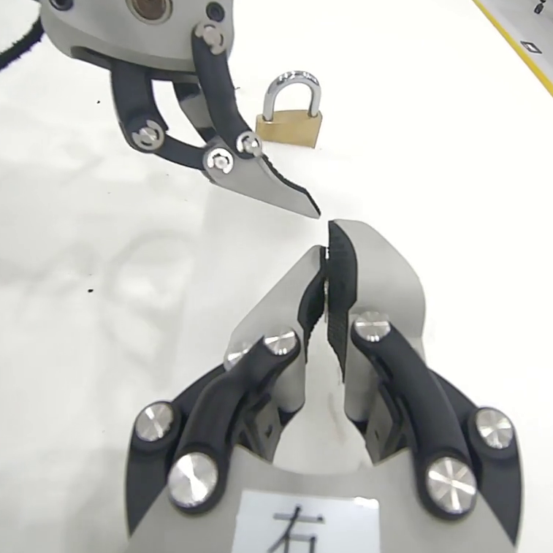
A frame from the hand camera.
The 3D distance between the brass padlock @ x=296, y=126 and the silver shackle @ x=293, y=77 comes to 1.3 in.
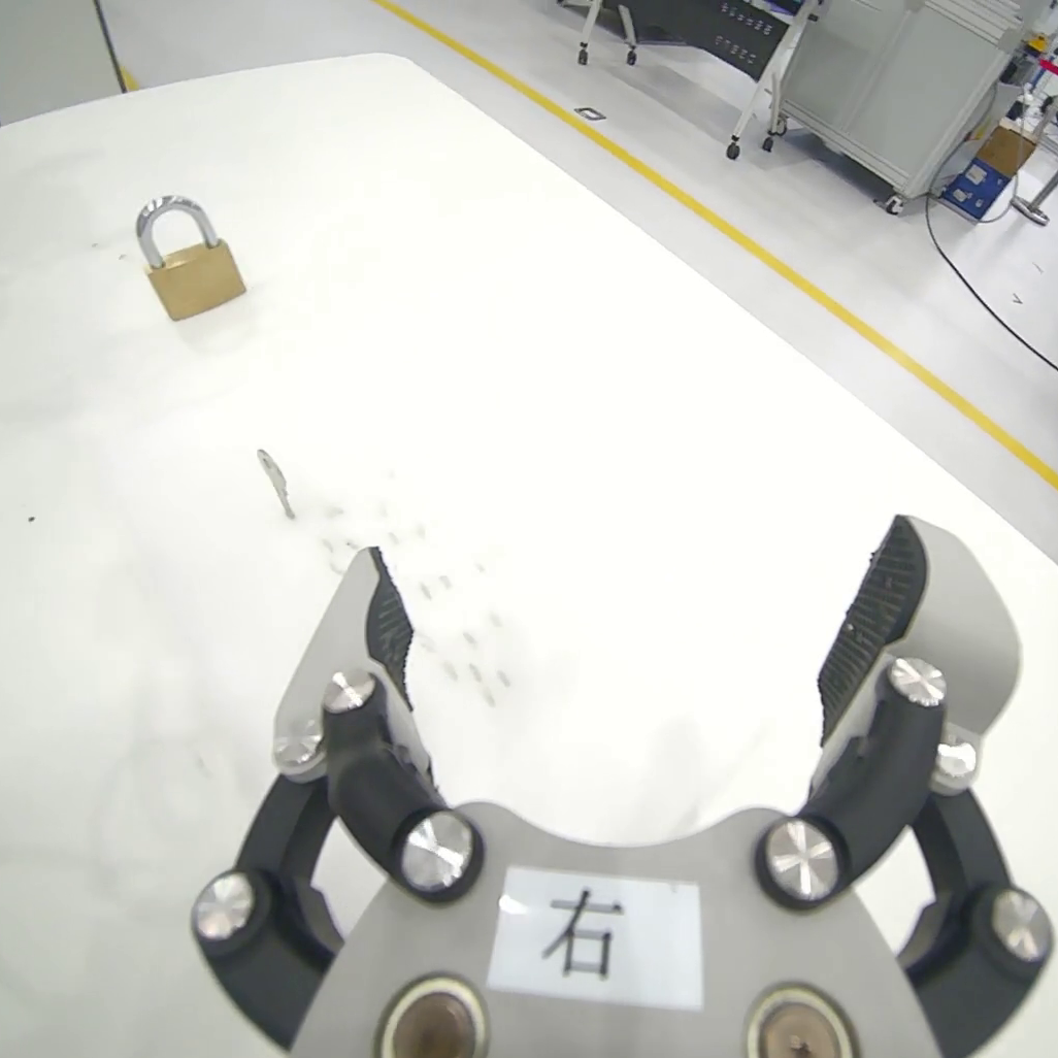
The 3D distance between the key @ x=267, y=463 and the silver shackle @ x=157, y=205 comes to 5.9 in.
